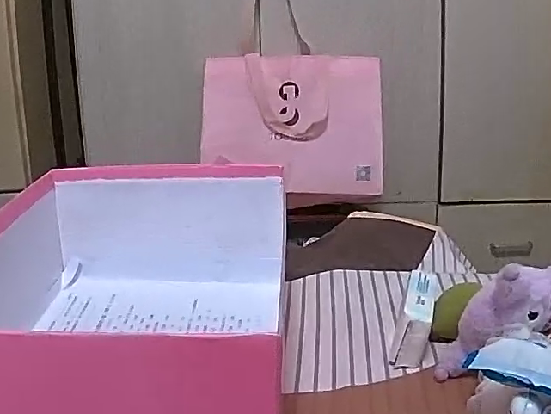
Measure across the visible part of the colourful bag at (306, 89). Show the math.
Physical span ≈ 31.0 cm
Endpoints: (204, 89), (380, 89)
Span in the image = 380 − 204 = 176 px
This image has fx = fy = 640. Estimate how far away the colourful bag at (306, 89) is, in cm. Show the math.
Depth = focal length × physical span ÷ span in the image = 640 × 31.0 ÷ 176 = 112.7 cm
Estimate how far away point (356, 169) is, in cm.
108.0
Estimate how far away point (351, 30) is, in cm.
112.5
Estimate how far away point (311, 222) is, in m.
1.108
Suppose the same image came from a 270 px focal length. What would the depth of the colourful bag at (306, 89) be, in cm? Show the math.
Depth = focal length × physical span ÷ span in the image = 270 × 31.0 ÷ 176 = 47.6 cm
